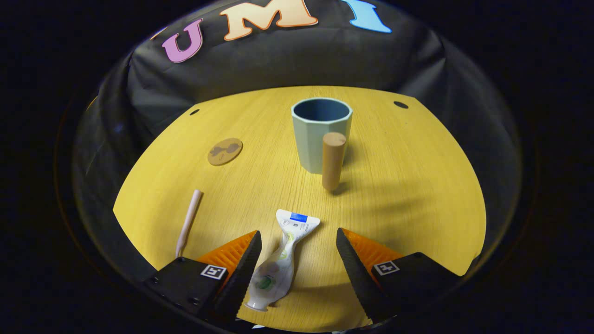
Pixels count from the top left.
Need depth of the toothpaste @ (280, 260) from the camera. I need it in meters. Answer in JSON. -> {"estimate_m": 0.135}
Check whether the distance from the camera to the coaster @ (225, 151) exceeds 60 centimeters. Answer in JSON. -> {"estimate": false}
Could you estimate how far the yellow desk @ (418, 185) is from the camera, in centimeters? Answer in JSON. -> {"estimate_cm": 19.1}
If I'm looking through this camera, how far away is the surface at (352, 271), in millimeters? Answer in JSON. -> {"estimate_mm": 83}
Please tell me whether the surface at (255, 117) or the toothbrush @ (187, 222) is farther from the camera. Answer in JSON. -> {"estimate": "surface at (255, 117)"}
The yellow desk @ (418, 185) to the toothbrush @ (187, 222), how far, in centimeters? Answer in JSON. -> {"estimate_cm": 39.4}
